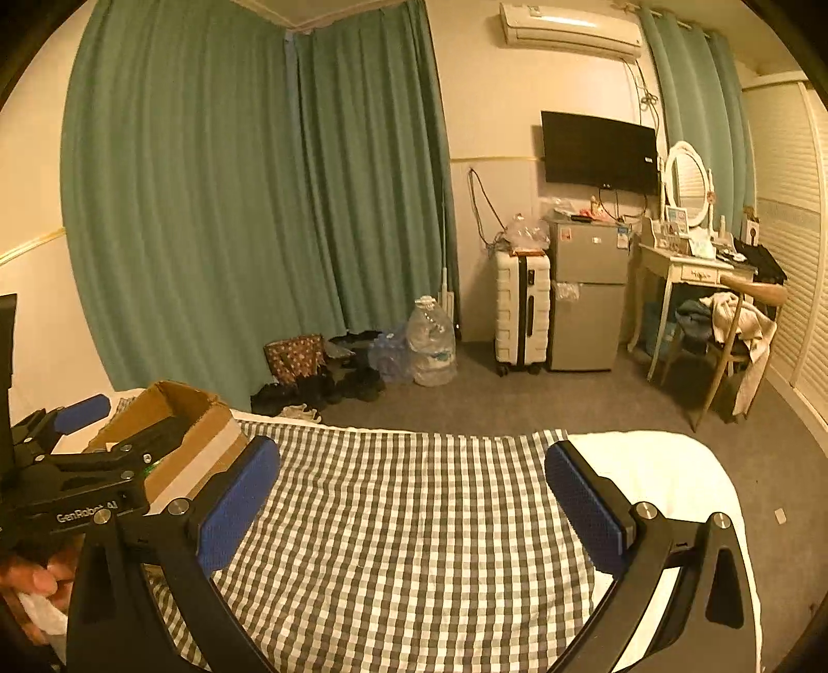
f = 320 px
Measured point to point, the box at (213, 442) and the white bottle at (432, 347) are 125.8 centimetres apart.
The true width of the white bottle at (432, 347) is 22.8 centimetres.
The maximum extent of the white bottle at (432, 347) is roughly 46.2 centimetres.
